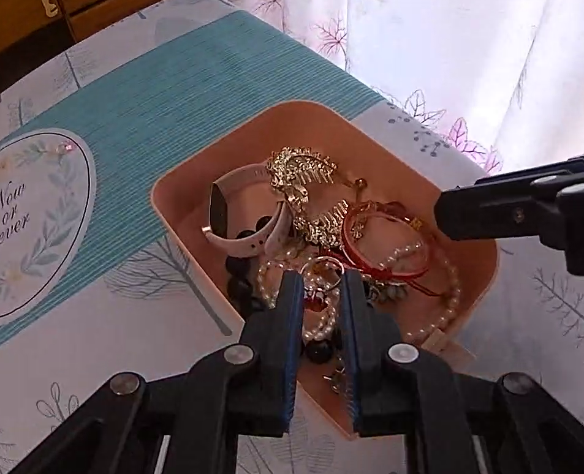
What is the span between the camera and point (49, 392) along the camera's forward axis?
0.199m

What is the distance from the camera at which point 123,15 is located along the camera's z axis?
75.8cm

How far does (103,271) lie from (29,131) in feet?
0.695

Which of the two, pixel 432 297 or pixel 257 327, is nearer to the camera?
pixel 257 327

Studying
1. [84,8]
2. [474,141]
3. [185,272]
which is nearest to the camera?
[185,272]

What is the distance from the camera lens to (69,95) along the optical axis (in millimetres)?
338

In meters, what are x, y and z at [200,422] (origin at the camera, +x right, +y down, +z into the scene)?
(-0.017, 0.034, 0.061)

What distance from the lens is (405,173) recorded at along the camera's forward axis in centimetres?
21.3

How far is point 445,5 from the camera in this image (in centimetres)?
29.3

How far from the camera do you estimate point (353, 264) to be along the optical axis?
0.201m

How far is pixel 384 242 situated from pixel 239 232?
0.091 metres

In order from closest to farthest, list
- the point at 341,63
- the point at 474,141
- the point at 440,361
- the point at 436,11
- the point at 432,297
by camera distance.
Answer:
the point at 440,361
the point at 432,297
the point at 436,11
the point at 474,141
the point at 341,63

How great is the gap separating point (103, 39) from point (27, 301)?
342 mm

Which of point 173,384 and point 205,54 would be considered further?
point 205,54

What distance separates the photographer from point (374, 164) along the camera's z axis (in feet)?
0.760

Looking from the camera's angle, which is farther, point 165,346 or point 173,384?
point 165,346

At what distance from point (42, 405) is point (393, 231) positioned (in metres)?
0.266

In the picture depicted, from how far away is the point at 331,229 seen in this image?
21.9 cm

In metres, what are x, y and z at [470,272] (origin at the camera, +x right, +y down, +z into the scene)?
(0.103, 0.023, 0.202)

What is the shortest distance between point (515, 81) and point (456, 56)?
0.070m

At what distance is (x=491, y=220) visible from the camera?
0.110 meters

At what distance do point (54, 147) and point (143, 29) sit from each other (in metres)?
0.200

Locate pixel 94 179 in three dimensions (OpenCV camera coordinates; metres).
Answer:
(-0.164, -0.042, 0.279)
